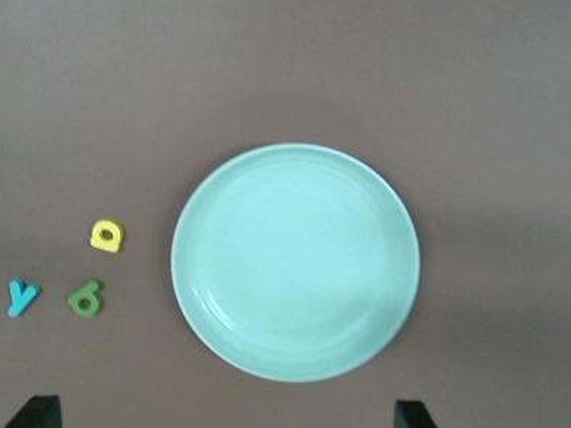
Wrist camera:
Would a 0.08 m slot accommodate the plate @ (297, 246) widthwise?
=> No
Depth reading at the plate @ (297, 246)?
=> 0.471 m
